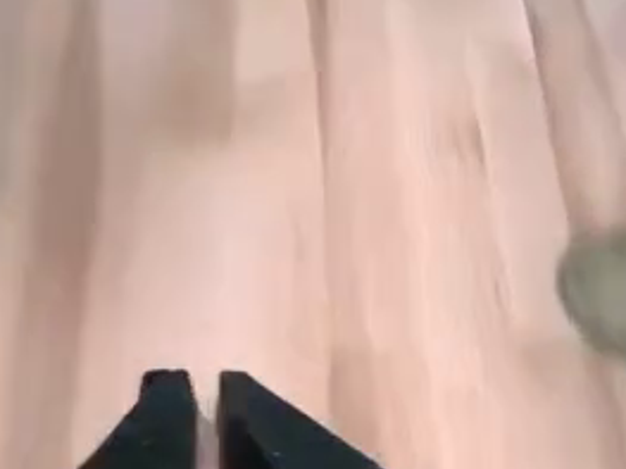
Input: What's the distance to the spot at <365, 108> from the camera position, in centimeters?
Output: 44.3 cm
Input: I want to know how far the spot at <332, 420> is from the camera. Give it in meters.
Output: 0.340 m
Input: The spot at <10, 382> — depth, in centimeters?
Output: 29.7 cm
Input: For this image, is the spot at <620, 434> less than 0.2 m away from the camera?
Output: No
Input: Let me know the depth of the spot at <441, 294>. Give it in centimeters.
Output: 39.5 cm
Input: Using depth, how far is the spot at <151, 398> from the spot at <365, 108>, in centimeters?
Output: 36.4 cm
